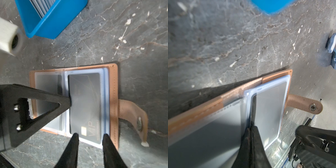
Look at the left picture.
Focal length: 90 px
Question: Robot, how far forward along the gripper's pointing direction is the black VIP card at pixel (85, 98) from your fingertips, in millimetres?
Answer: 45

